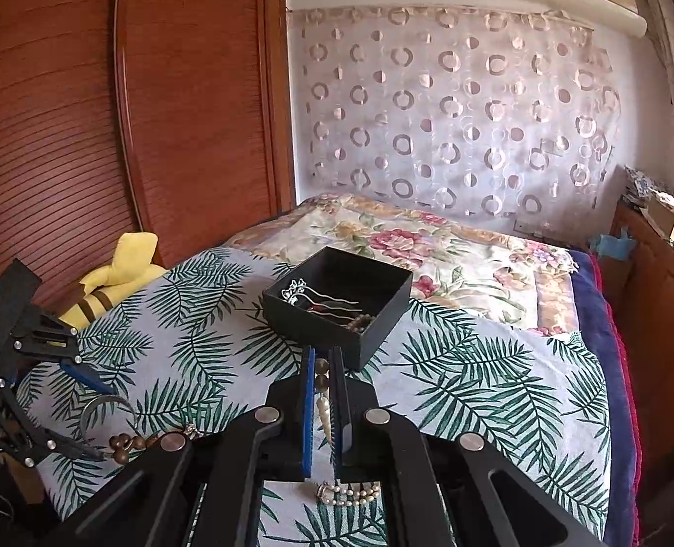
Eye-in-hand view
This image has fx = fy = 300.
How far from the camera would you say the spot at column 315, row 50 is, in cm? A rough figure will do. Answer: 180
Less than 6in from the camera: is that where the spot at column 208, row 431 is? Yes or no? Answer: No.
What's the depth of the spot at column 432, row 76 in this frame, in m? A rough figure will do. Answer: 1.59
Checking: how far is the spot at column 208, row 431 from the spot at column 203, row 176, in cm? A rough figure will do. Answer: 104
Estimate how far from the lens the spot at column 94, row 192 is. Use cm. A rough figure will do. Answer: 68
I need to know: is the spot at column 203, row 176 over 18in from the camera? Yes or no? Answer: Yes.
